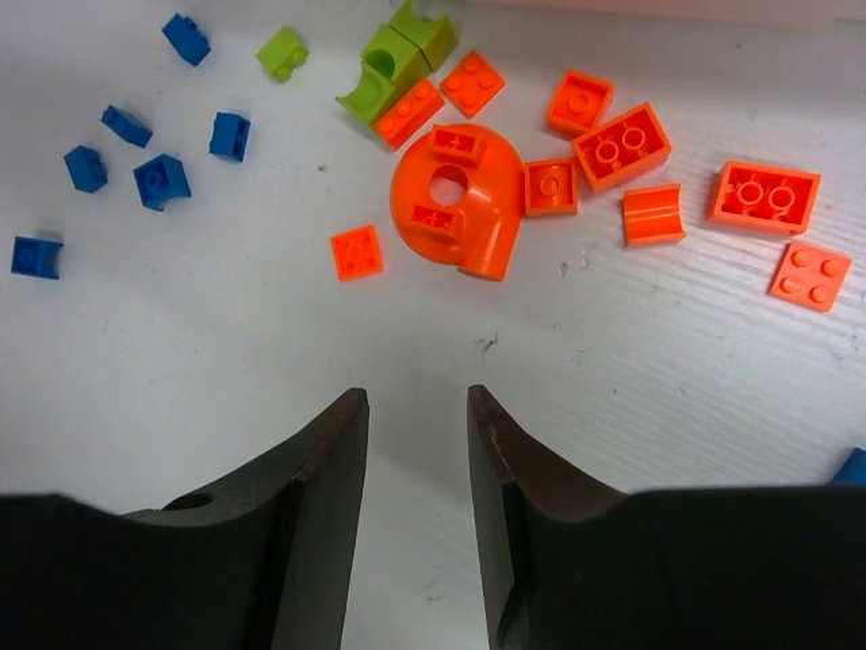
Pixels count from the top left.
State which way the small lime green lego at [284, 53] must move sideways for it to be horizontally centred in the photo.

Right.

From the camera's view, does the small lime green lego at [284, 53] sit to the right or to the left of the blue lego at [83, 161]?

Right.

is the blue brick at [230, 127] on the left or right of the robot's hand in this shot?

Left.

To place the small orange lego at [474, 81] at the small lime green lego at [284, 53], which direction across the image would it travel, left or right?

Left.

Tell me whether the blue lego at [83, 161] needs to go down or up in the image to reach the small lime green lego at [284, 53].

Up.

